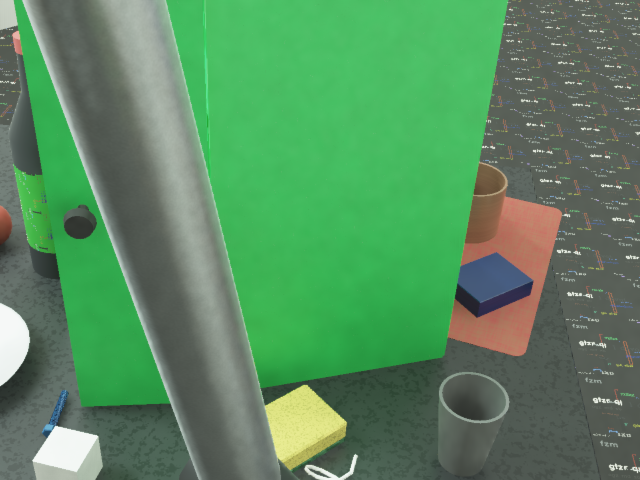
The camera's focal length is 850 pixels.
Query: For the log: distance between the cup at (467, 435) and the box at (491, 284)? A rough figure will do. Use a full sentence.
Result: The distance from the cup at (467, 435) to the box at (491, 284) is 29cm.
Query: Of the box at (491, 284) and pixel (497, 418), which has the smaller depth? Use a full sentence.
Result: Between pixel (497, 418) and the box at (491, 284), the nearer to the camera turns out to be pixel (497, 418).
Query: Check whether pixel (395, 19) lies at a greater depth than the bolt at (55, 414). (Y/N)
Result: N.
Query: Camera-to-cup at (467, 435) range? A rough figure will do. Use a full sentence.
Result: From where the picture was taken, the cup at (467, 435) is about 79cm away.
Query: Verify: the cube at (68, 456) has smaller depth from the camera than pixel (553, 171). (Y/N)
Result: Y.
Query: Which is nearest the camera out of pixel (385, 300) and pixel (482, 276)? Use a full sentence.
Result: Between pixel (482, 276) and pixel (385, 300), the nearer to the camera turns out to be pixel (385, 300).
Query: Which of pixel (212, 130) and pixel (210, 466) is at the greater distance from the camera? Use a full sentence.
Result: From the camera's viewpoint, the farther of pixel (212, 130) and pixel (210, 466) is pixel (212, 130).
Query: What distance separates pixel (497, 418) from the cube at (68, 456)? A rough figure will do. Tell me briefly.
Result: Straight-line distance, pixel (497, 418) to the cube at (68, 456): 39cm.
